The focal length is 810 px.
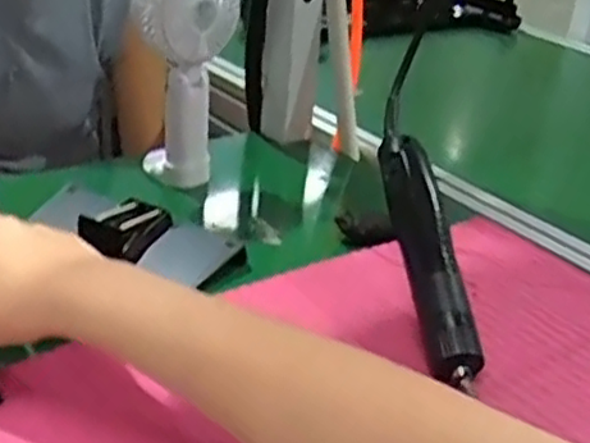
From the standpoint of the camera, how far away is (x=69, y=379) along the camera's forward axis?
18.15 inches

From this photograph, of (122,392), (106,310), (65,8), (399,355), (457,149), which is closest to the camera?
(106,310)

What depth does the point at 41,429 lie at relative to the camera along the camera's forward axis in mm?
430

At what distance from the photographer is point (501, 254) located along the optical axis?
641 millimetres

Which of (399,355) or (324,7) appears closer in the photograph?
(399,355)

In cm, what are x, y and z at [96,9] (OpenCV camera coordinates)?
(-22.5, -24.1, 94.7)

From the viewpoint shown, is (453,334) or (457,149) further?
(457,149)

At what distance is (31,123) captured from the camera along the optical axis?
102.0 cm

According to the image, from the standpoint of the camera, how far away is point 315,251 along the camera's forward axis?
2.161ft

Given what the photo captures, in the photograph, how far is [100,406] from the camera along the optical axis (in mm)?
445

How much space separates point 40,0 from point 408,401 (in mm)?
742

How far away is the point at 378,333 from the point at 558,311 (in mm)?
131

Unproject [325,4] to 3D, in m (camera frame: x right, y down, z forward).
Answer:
(0.030, -0.212, 0.798)

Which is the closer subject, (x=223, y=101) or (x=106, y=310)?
(x=106, y=310)

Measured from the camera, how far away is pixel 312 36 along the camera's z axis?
2.626ft

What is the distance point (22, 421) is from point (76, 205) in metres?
0.26

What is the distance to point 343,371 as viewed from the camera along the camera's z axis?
1.185 feet

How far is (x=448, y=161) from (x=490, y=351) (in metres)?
1.61

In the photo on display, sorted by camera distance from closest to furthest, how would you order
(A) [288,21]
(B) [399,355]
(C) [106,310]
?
(C) [106,310] → (B) [399,355] → (A) [288,21]

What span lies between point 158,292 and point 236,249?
19.7 centimetres

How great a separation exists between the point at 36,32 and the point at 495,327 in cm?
65.2

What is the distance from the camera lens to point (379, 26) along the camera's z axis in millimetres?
1584

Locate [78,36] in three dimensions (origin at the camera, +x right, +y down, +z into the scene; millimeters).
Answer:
(-248, -213, 958)
